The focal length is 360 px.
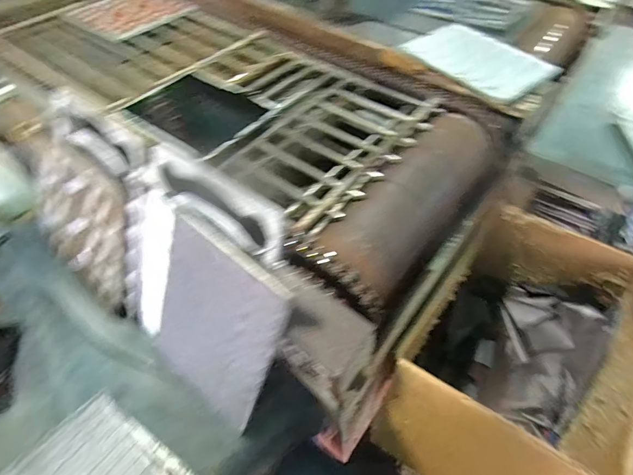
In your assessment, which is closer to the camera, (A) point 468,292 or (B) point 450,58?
(B) point 450,58

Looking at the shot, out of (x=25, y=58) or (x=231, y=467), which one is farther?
(x=25, y=58)

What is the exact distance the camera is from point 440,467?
0.457 meters

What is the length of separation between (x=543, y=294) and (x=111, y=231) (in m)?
0.777

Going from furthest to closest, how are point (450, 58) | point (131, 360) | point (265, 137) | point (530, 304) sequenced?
point (530, 304)
point (450, 58)
point (265, 137)
point (131, 360)

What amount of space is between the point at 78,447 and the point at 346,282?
32.3cm

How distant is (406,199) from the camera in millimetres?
478

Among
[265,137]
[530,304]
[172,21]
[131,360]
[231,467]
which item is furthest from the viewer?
[172,21]

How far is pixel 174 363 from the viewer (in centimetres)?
44.9

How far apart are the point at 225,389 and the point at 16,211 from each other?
0.475m

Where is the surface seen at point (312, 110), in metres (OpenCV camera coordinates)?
(-0.004, -0.213, 0.604)

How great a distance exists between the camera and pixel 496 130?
0.554m

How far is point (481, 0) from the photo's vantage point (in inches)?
33.29

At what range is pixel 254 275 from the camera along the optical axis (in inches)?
12.22

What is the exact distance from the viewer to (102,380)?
0.455 m

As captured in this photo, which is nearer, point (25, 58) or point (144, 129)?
point (144, 129)

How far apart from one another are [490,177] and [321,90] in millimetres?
334

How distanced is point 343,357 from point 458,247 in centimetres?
32.0

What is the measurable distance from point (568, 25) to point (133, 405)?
3.665 feet

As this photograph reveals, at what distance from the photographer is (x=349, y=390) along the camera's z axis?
0.375 m

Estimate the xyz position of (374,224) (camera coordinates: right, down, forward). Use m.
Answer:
(0.074, -0.017, 0.442)

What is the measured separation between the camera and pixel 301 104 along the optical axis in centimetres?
61.7

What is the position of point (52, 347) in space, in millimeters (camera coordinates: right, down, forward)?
(-322, 136, 484)
